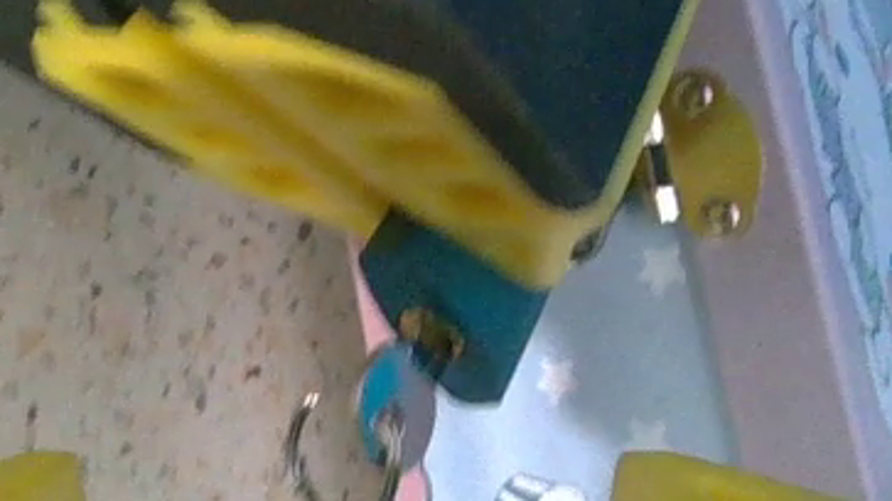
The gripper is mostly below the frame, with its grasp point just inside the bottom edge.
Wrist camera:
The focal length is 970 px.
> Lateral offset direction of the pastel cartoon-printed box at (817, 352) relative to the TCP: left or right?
right
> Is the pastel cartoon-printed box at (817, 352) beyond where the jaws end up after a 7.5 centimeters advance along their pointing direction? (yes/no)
no
